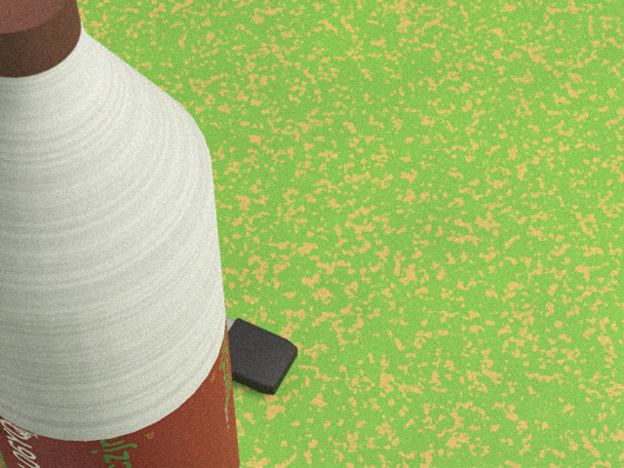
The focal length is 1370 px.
Between the plug near (258, 356) and pixel (198, 370), which is further from where the shot was taken?
(a) the plug near (258, 356)
(b) pixel (198, 370)
a

Between pixel (330, 268) and pixel (189, 153), which is further from where the shot was taken?
(a) pixel (330, 268)
(b) pixel (189, 153)
a

Between pixel (31, 232) and pixel (0, 462), which is further from where the shot was taken?
(a) pixel (31, 232)
(b) pixel (0, 462)
b

How far from pixel (317, 70) is the plug near (258, 356)?
(a) 93 mm
(b) 179 mm
b

What's the 3D distance pixel (189, 153) to pixel (369, 348)?
(a) 147 mm
(b) 262 mm
(c) 467 mm
b

